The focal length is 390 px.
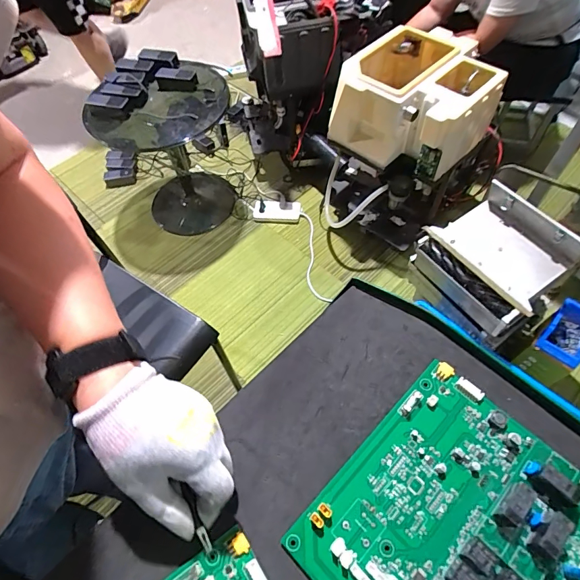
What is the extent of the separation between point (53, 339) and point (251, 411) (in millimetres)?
170

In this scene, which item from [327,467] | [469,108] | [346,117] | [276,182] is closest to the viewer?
[327,467]

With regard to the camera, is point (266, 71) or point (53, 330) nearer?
point (53, 330)

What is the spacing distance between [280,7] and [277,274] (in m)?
0.857

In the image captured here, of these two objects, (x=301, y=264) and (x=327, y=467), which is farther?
(x=301, y=264)

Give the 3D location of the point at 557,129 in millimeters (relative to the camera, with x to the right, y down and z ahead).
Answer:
(1132, -678, 1665)

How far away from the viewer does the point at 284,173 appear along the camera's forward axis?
5.521ft

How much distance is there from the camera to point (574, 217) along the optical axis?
4.030 feet

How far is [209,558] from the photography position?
0.298 meters

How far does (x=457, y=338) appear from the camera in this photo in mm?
374

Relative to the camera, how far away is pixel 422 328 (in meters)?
0.386

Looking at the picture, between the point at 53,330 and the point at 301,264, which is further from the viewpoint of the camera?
the point at 301,264

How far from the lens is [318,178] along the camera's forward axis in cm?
162.8

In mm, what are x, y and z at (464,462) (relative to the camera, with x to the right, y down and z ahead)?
(143, 141, 321)

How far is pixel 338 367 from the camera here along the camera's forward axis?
37.0 cm

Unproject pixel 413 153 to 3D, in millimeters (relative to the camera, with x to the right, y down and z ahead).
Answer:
(371, -409, 1177)

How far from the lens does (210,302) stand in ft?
4.587

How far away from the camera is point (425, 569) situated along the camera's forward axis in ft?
0.946

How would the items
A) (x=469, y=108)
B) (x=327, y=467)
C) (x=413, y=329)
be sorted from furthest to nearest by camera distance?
(x=469, y=108) > (x=413, y=329) > (x=327, y=467)

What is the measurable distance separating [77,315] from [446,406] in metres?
0.308

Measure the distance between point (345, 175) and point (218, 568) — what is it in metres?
1.362

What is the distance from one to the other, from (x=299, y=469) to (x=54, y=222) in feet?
0.906

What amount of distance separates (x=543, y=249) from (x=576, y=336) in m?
0.271
